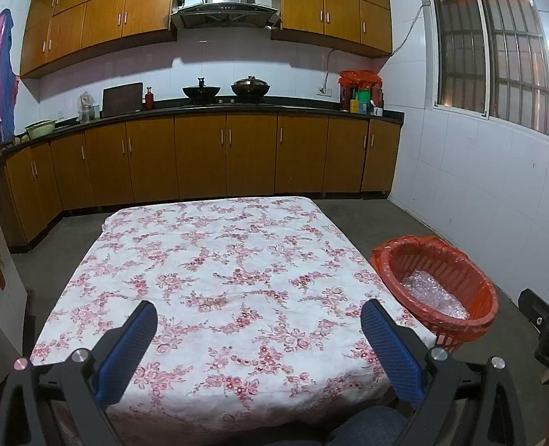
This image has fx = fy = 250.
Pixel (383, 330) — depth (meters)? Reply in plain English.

The photo places pixel (383, 330) at a depth of 0.09 m.

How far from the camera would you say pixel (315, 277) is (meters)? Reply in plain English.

Pixel (315, 277) lies at roughly 0.39 m from the camera.

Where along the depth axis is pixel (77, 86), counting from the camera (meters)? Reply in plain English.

Pixel (77, 86) is at a depth of 1.56 m.

